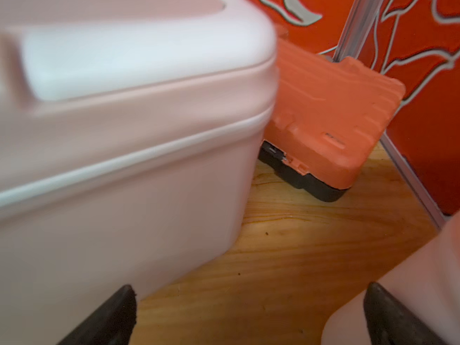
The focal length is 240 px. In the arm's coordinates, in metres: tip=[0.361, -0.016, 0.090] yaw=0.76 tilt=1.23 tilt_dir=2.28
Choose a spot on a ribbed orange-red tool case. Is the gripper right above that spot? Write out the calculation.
Ribbed orange-red tool case: at (325, 116)
Going straight down, the gripper lands at: (234, 338)
Gap right in the picture ≈ 0.073 m
Gap up in the picture ≈ 0.160 m
Picture right, in the arm's axes = (cos(yaw), sin(yaw)) = (cos(0.76), sin(0.76)) = (0.725, 0.689)
Picture up, in the arm's axes = (-sin(yaw), cos(yaw)) = (-0.689, 0.725)
Move = gap right × picture right + gap up × picture up = 0.073 × (0.725, 0.689) + 0.160 × (-0.689, 0.725) = (-0.057, 0.166) m
New position = tip + move = (0.361, -0.016) + (-0.057, 0.166) = (0.304, 0.150) m
Distance to move = √((-0.057)² + 0.166²) = 0.176 m
Lined up (within 0.02 m)? 0.176 ≥ 0.02, so no
